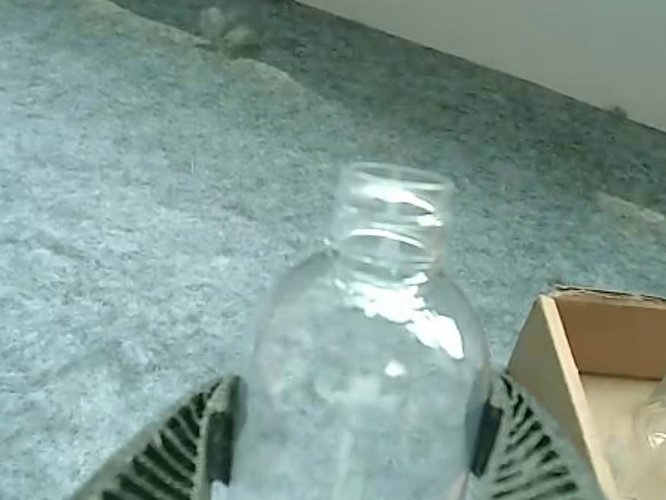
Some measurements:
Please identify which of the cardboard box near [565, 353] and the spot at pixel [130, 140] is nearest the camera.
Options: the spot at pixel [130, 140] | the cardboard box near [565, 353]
the cardboard box near [565, 353]
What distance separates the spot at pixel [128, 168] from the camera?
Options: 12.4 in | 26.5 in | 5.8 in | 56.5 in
12.4 in
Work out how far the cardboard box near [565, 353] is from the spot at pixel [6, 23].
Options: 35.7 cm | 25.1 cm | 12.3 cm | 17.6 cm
35.7 cm
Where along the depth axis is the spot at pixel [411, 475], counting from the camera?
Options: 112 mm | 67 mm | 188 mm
112 mm
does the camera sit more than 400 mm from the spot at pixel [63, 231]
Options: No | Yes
No
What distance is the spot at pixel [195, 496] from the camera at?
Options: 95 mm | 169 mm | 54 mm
95 mm
